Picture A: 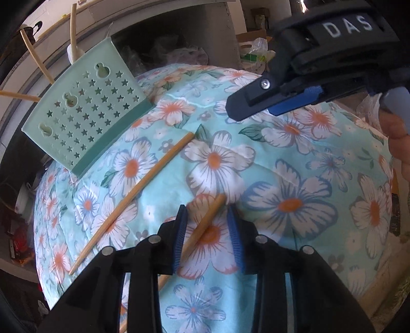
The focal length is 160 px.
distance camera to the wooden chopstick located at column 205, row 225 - 11.1 cm
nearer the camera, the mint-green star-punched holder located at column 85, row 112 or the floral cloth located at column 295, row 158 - The floral cloth
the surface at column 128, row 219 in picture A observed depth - 13.2 cm
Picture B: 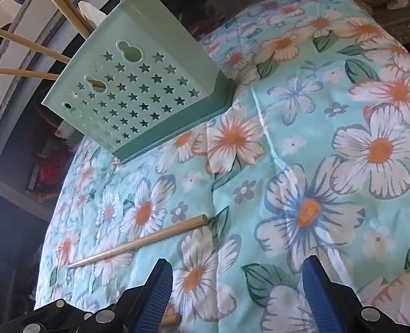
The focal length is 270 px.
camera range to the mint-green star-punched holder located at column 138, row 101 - 26.3 cm
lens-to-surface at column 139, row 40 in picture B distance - 20.3 cm
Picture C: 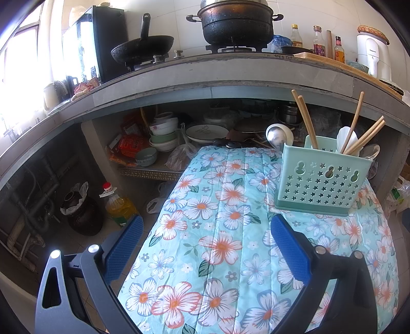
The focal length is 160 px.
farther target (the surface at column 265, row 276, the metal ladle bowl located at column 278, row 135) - The metal ladle bowl located at column 278, row 135
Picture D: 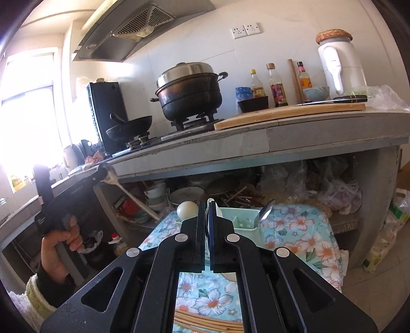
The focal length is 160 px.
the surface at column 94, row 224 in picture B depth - 30.6 cm
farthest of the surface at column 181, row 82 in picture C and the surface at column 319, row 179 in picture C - The surface at column 181, row 82 in picture C
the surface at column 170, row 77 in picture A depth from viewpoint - 27.7 cm
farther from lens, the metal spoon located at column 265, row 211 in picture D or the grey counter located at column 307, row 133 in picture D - The grey counter
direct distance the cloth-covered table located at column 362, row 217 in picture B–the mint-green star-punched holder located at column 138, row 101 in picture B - 22.8 cm
